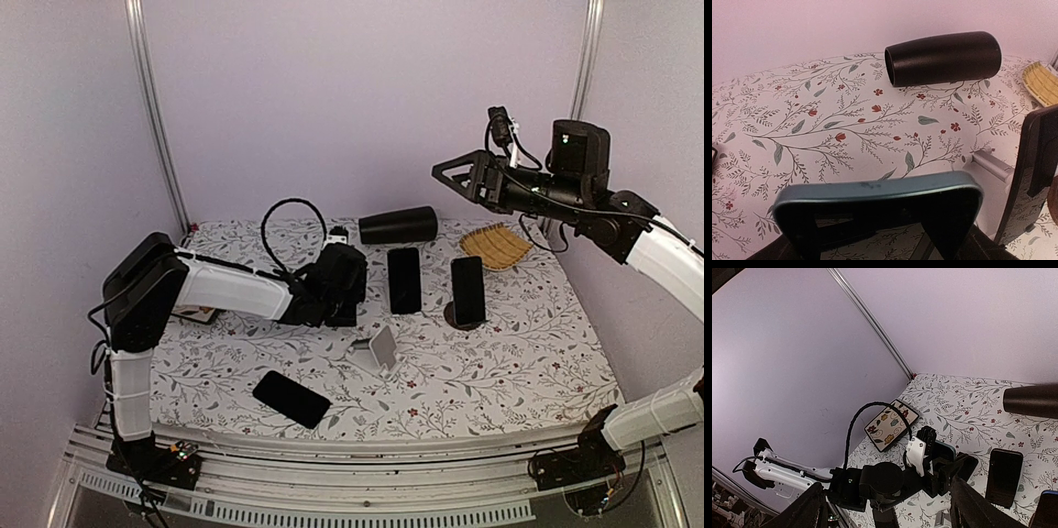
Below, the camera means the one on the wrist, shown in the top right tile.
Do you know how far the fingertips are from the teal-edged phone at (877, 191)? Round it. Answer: Roughly 5 cm.
